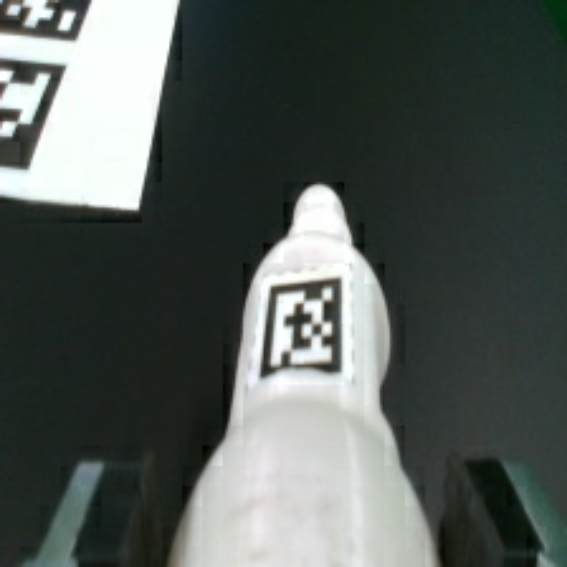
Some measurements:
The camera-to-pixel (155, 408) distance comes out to 5.4 in.
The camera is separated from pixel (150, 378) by 5.6 in.
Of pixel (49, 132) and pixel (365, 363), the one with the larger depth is pixel (49, 132).
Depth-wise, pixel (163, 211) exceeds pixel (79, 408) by 1.6 in.
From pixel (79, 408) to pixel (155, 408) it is 1.0 in.
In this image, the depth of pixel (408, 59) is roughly 9.5 in.
